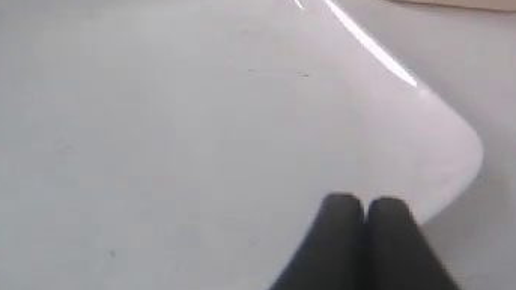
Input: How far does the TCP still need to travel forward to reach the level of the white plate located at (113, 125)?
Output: Approx. 23.0 cm.
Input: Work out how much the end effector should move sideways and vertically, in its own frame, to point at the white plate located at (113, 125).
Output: Left by 12.2 cm, down by 9.3 cm.
